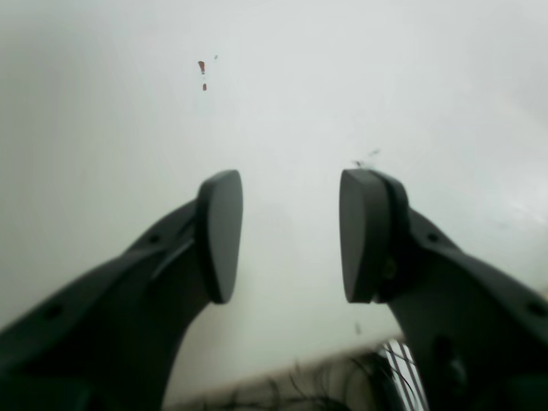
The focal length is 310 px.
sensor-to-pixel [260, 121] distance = 19.7 centimeters.
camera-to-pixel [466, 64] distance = 18.1 centimeters.
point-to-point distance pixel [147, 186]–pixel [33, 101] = 11.8 centimeters.
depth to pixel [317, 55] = 20.4 centimeters.
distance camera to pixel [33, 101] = 23.4 centimeters.
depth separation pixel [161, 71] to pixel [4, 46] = 3.4 centimeters.
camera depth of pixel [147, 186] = 19.8 centimeters.
